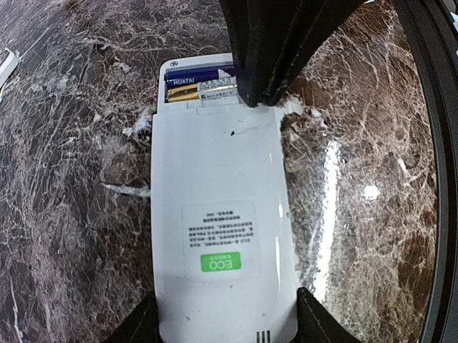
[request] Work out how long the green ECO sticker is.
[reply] approximately 0.014 m
